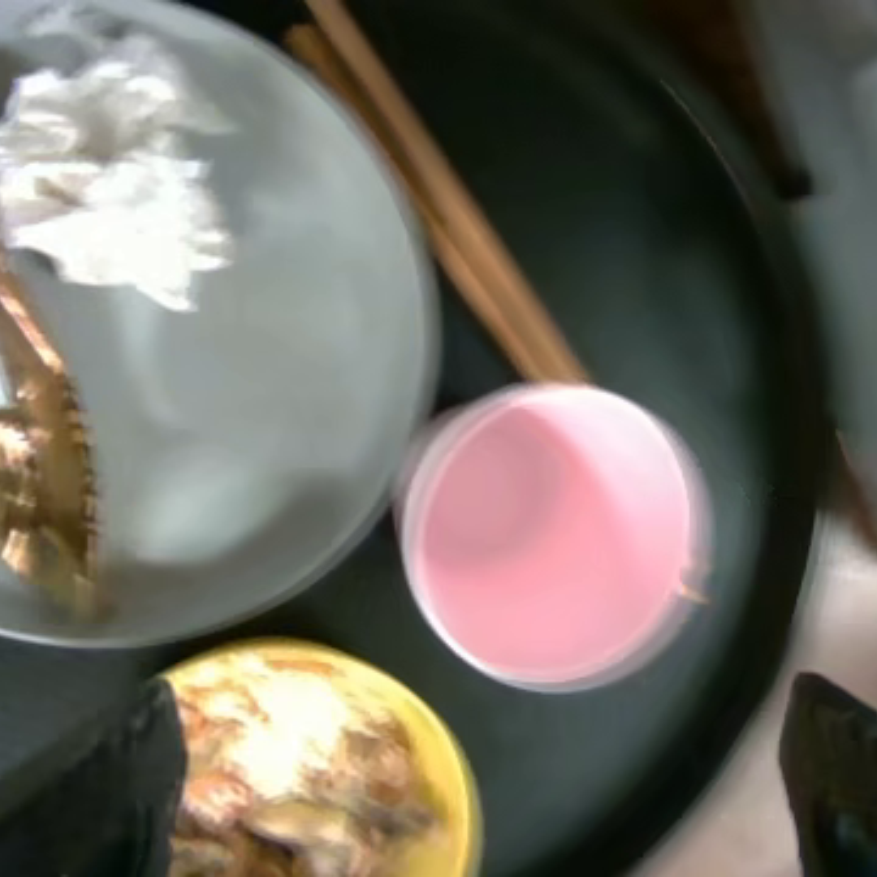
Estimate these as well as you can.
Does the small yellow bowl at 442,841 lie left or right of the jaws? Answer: Hmm, left.
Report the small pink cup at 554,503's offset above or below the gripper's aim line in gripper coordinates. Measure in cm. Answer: For the arm to point straight at the small pink cup at 554,503, its up/down shift in the tool frame is 6.3 cm down.
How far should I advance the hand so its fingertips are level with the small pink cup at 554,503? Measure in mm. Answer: Estimated 158 mm.
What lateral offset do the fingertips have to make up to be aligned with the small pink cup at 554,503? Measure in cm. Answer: It's 2.2 cm to the right.
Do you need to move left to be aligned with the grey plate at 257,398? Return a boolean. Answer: true
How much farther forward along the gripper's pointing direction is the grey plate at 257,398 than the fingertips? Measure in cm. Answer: About 16.7 cm, forward only.
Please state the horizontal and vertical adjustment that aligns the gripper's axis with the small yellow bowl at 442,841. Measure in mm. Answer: The gripper should go 15 mm to the left and 158 mm down.
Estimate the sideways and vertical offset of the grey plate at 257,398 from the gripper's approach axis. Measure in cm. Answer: The in-plane displacement from the gripper axis to the grey plate at 257,398 amounts to 7.5 cm to the left and 2.9 cm down.
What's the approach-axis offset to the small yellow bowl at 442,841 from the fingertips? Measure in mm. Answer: About 102 mm.
